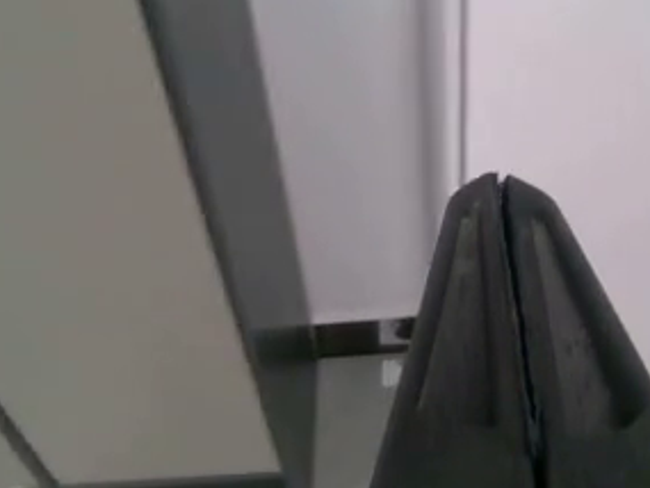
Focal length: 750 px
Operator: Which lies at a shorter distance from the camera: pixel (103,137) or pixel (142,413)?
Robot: pixel (103,137)
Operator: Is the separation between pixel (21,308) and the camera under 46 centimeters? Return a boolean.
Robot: false
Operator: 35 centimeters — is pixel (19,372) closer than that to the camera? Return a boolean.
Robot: false
